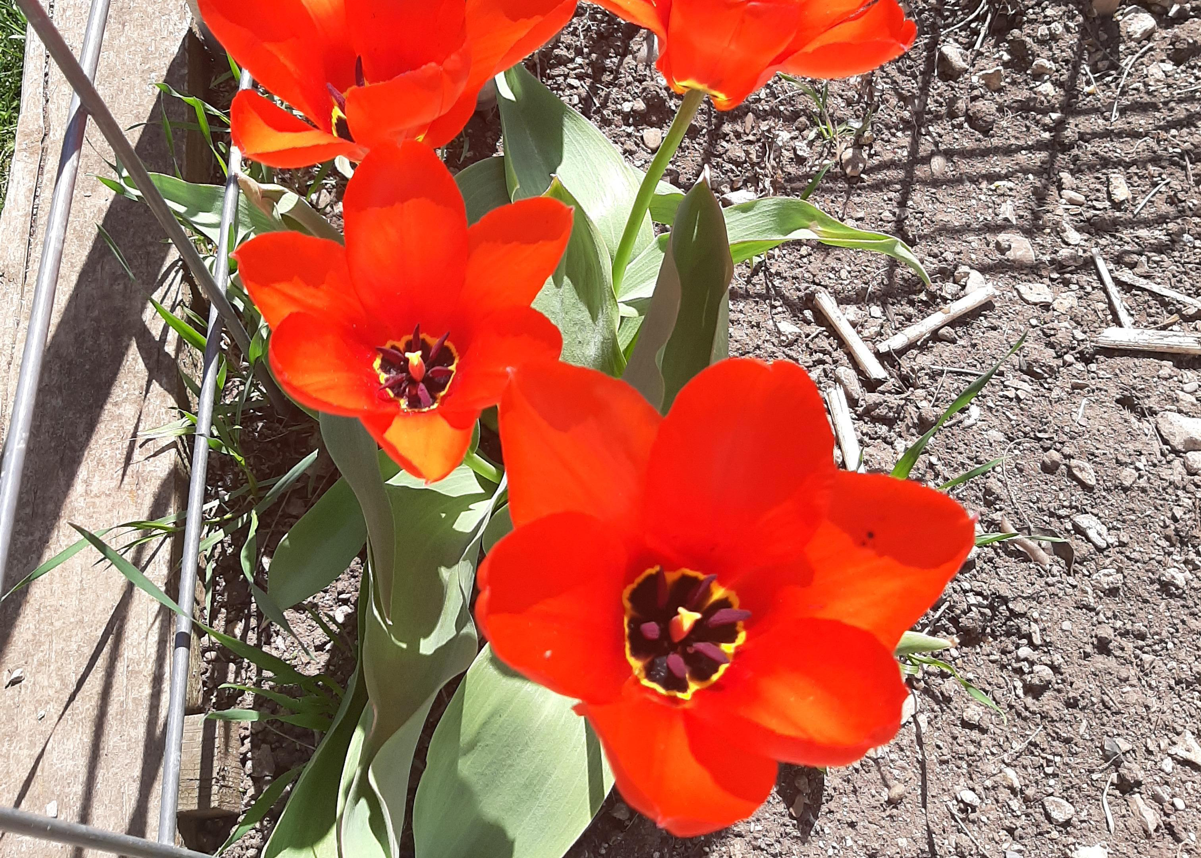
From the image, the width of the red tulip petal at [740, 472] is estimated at five centimetres.
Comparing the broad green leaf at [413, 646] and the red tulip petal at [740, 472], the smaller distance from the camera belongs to the red tulip petal.
